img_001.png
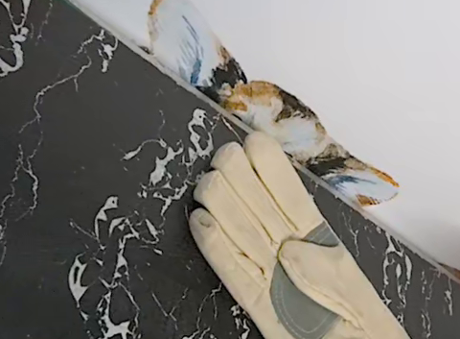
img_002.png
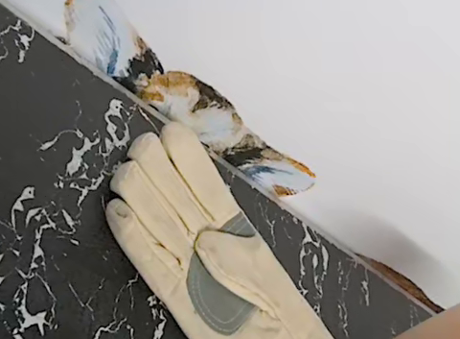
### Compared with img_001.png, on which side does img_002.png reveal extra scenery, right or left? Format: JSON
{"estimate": "right"}

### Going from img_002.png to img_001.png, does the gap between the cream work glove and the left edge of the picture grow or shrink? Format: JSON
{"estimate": "grow"}

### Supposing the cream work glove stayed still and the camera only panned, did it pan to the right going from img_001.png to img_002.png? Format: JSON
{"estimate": "yes"}

